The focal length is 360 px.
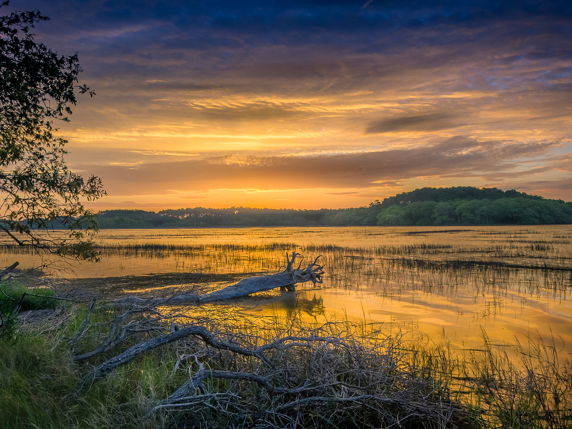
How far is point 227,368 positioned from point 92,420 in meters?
1.94

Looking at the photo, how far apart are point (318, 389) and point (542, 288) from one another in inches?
574

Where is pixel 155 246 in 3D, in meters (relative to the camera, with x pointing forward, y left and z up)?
(40.76, 14.57, -3.64)

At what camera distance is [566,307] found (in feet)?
38.5

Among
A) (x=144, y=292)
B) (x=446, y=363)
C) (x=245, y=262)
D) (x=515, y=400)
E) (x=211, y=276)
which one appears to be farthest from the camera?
(x=245, y=262)

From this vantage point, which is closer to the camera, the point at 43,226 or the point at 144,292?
the point at 43,226

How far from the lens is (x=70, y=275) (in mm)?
22433

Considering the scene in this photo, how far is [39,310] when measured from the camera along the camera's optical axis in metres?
8.69

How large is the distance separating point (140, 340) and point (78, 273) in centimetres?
1896

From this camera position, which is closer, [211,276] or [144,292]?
[144,292]

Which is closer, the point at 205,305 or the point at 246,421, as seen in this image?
the point at 246,421

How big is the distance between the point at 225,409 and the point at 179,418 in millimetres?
500

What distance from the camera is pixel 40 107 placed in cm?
771

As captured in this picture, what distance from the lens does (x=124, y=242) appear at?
158 feet

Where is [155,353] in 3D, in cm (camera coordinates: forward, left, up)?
(604, 219, -233)

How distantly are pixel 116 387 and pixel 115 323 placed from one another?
134 cm

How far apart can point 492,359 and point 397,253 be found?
81.5 feet

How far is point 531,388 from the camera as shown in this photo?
492 cm

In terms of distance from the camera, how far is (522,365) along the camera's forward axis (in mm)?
6926

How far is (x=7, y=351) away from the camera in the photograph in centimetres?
561

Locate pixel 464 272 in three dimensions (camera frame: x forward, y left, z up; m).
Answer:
(19.89, -9.90, -3.24)

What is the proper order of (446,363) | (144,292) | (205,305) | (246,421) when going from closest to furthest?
1. (246,421)
2. (446,363)
3. (205,305)
4. (144,292)

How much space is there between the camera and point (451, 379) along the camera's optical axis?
575 cm
